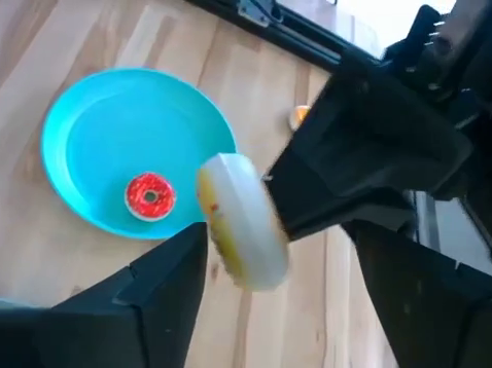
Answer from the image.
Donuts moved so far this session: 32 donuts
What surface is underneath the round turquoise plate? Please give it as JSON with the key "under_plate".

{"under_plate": "light wooden tabletop"}

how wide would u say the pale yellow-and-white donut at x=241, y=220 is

roughly 0.020 m

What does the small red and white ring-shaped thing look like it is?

a small toy donut

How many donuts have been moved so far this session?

So far, 32 donuts have been moved this session.

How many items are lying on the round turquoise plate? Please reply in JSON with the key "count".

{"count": 1}

